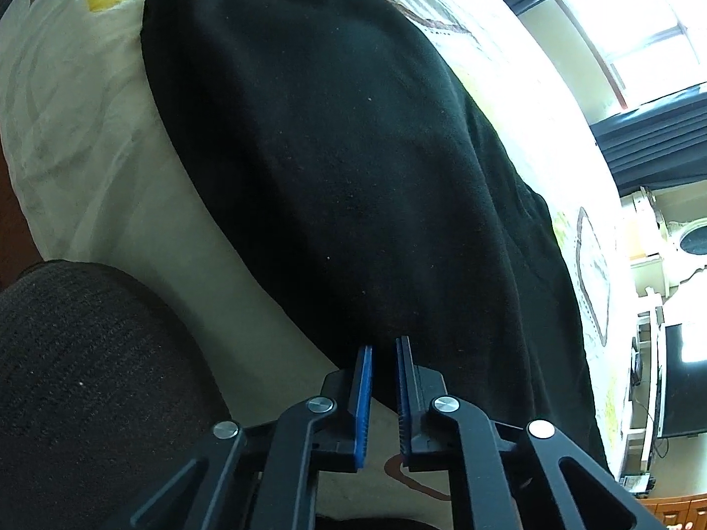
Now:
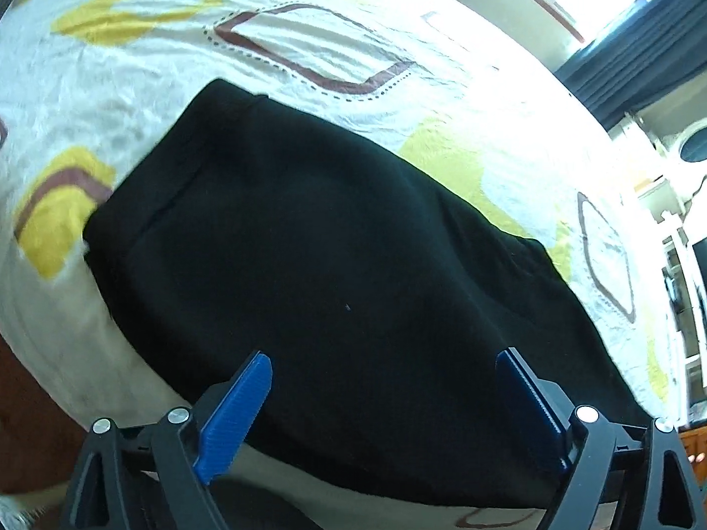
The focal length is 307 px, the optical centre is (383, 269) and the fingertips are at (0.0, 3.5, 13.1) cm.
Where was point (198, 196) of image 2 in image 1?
out of view
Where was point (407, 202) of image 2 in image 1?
[442, 83]
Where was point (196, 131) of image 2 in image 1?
out of view
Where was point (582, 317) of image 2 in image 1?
[569, 294]
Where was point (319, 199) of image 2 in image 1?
[371, 35]
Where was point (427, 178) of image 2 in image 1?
[461, 85]
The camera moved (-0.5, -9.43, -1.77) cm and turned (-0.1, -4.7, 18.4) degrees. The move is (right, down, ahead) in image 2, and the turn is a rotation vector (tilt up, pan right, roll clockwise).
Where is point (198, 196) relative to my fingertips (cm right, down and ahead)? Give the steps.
Match in image 1: out of view, so can't triangulate
Depth by eye ≈ 14.1 cm
Right of the camera ≈ -10.0 cm
Down from the camera ≈ -4.0 cm
Offset = (right, down, depth) - fingertips = (-10.0, -4.0, 14.1) - (0.0, 3.5, 13.1) = (-10.0, -7.5, 1.0) cm
Between the fingers? no
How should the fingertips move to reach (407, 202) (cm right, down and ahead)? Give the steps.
Match in image 1: (442, 83)
Lens distortion: too large to triangulate
Depth by eye ≈ 18.5 cm
Right of the camera = (x - centre x) · depth / focal length = (407 - 383) · 18.5 / 307 = 1.4 cm
Down from the camera = (y - centre y) · depth / focal length = (202 - 269) · 18.5 / 307 = -4.0 cm
Offset = (right, down, depth) - fingertips = (1.4, -4.0, 18.5) - (0.0, 3.5, 13.1) = (1.4, -7.5, 5.4) cm
Between the fingers? no
